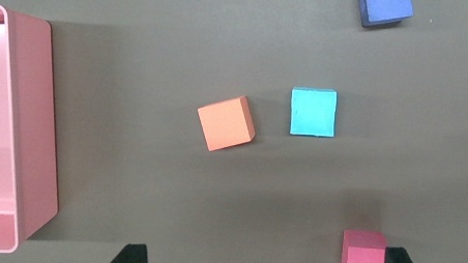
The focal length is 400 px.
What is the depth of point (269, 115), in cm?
60.0
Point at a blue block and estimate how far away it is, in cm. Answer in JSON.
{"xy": [314, 105], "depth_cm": 53.8}
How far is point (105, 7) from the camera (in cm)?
58.9
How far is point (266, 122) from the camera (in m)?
0.60
